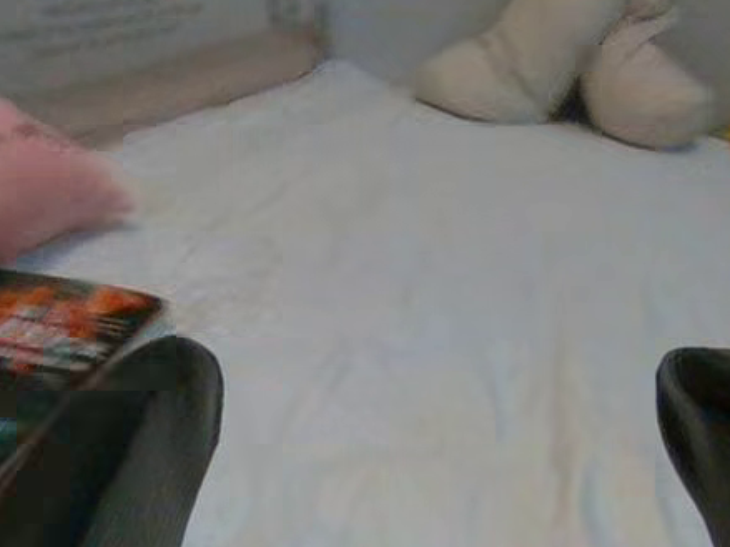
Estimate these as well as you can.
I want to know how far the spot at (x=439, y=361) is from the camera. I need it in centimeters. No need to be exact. 51
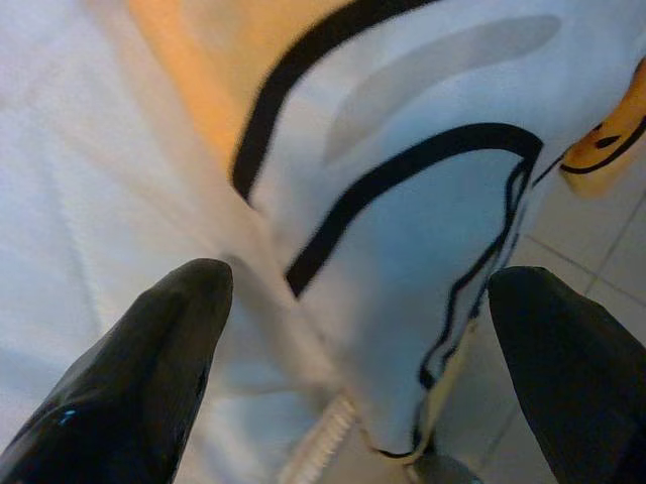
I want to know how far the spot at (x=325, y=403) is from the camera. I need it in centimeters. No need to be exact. 13
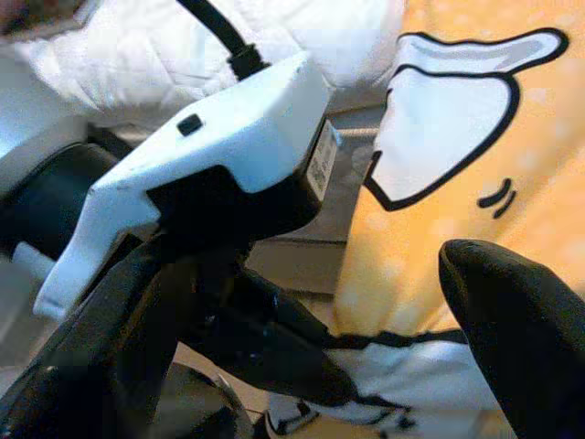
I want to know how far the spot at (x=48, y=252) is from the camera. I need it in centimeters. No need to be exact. 11
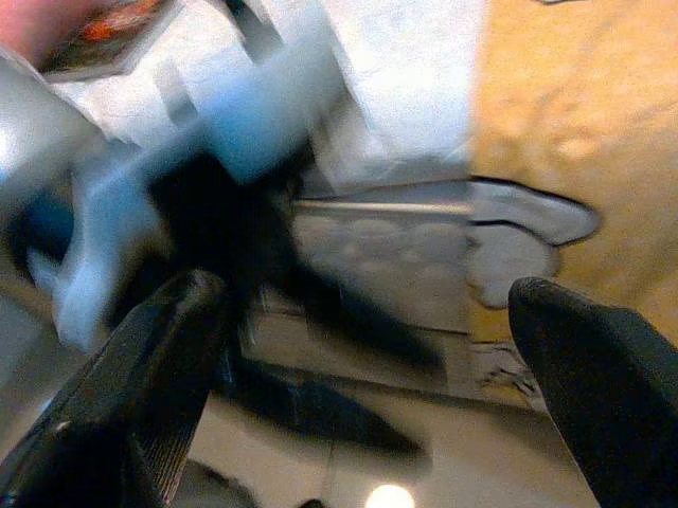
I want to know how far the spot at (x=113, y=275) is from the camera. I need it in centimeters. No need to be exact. 11
